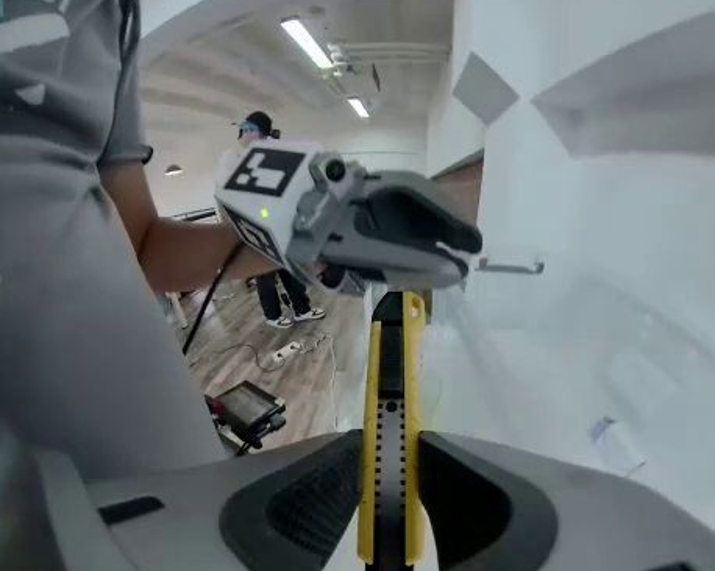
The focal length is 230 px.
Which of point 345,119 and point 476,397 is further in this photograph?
point 345,119

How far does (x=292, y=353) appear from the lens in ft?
5.79

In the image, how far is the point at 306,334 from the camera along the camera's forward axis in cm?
200.2

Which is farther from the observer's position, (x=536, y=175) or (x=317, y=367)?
(x=317, y=367)

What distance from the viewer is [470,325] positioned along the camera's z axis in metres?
0.68

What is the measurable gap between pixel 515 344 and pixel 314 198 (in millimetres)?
680

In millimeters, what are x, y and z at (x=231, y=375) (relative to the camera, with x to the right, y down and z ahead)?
(-942, 628, 1577)

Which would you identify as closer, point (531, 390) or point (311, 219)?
point (311, 219)

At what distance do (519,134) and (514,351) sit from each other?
0.64 meters

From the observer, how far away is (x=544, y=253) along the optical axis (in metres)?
0.46

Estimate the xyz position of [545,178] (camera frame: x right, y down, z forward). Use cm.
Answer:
(53.8, -34.1, 55.4)

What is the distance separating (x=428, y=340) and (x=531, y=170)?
0.59 m

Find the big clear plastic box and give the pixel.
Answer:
(668, 383)

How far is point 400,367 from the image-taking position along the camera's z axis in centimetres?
12.0

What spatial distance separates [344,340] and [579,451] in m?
1.72

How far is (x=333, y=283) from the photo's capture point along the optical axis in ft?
0.71

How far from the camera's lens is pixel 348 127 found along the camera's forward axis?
5.09m

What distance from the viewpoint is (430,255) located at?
147mm
